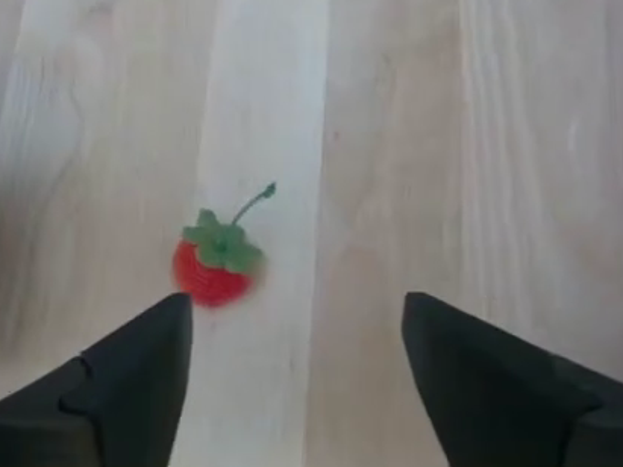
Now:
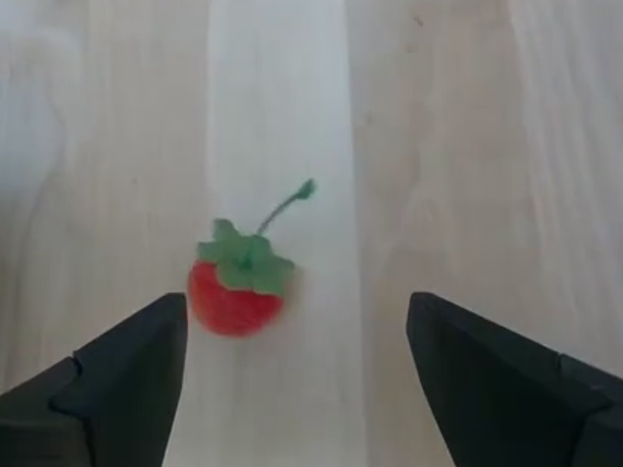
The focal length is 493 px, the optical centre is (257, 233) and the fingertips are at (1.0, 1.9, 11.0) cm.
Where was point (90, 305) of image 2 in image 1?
[91, 272]
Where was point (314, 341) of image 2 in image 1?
[273, 316]
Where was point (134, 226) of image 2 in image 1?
[133, 209]
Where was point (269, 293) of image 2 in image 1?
[238, 272]
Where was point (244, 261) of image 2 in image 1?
[221, 245]
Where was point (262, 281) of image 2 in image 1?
[234, 262]
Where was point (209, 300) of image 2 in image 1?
[189, 274]
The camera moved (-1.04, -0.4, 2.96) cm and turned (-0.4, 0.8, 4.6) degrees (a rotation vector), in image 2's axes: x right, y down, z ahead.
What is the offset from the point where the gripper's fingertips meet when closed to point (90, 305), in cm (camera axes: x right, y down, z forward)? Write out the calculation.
Match in image 1: (91, 272)
Lens distortion: small
With the camera's turn undone = (91, 272) rotated by (0.4, -0.8, -4.6) degrees = (87, 282)
Parallax in y = 282 - 305 = -23 px
Pixels from centre = 282 - 233 = 49 px
Depth = (focal length · move down - pixels from centre · move ahead) / parallax = (493 · (-0.4) - 49 · 2.96) / (-23) = (-197.2 - 145.04) / (-23) = -342.24 / (-23) = 14.9 cm
Right of the camera = (x - centre x) · depth / focal length = (90 - 257) · 14.9 / 493 = -5.0 cm
Down from the camera = (y - centre y) · depth / focal length = (305 - 233) · 14.9 / 493 = 2.2 cm
Offset = (right, down, depth) - fingertips = (-5.0, 2.2, 14.9) - (1.0, 1.9, 11.0) = (-6.0, 0.3, 3.9) cm
Between the fingers? no
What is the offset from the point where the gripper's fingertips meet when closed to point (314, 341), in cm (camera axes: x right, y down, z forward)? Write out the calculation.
Match in image 1: (273, 316)
Lens distortion: small
With the camera's turn undone = (273, 316) rotated by (0.4, -0.8, -4.6) degrees = (273, 311)
Parallax in x = 273 - 314 = -41 px
Pixels from centre = 273 - 257 = 16 px
Depth = (focal length · move right - pixels from centre · move ahead) / parallax = (493 · (-1.04) - 16 · 2.96) / (-41) = (-512.72 - 47.36) / (-41) = -560.08 / (-41) = 13.7 cm
Right of the camera = (x - centre x) · depth / focal length = (314 - 257) · 13.7 / 493 = 1.6 cm
Down from the camera = (y - centre y) · depth / focal length = (341 - 233) · 13.7 / 493 = 3.0 cm
Offset = (right, down, depth) - fingertips = (1.6, 3.0, 13.7) - (1.0, 1.9, 11.0) = (0.6, 1.1, 2.7) cm
Between the fingers? no
